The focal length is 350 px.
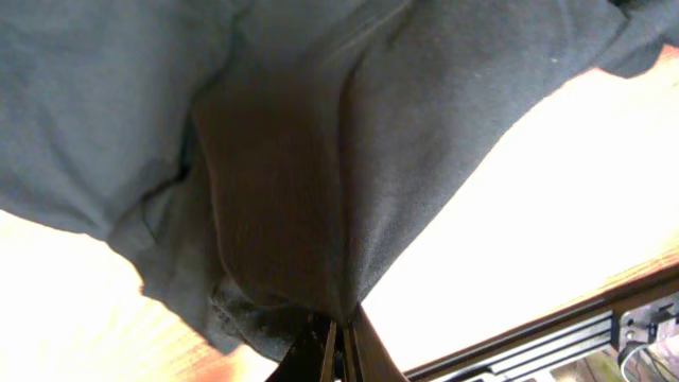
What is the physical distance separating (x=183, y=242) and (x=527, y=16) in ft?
0.82

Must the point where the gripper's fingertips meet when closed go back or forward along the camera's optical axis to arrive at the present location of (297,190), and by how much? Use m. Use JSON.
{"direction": "forward", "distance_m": 0.096}

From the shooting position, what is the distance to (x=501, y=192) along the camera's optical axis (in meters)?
0.27

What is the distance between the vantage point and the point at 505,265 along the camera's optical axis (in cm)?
30.6

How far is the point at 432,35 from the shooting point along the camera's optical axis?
0.19m

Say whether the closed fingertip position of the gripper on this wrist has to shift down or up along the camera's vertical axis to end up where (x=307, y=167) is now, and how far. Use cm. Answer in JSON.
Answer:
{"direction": "up", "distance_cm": 4.8}

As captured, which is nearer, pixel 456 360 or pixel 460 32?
pixel 460 32

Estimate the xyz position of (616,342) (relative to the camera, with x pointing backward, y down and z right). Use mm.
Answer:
(-345, 152, 280)

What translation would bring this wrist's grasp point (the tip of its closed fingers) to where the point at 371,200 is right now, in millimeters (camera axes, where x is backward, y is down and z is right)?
(-93, -29, 18)

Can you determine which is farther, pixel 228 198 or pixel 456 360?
pixel 456 360

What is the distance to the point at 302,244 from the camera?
0.18 meters

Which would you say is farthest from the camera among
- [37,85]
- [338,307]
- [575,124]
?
[575,124]

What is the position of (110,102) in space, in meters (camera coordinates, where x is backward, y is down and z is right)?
(-0.189, -0.049, -0.127)

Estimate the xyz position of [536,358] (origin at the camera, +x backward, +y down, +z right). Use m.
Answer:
(-0.349, 0.170, 0.200)

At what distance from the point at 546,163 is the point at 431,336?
0.626ft

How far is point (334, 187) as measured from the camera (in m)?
0.19

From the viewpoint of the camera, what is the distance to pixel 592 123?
25.3 cm

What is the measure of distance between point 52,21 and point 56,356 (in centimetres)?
25.4

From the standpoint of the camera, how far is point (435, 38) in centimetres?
19.1

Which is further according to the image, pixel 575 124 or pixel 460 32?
pixel 575 124

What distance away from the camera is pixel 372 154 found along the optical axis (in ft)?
0.64

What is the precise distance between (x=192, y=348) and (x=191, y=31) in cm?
25.1

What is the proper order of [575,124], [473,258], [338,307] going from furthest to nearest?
[473,258], [575,124], [338,307]

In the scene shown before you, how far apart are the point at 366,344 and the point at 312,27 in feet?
0.57

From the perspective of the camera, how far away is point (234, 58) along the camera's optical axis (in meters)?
0.19

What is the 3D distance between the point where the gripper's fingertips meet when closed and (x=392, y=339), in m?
0.26

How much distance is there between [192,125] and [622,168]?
1.065 ft
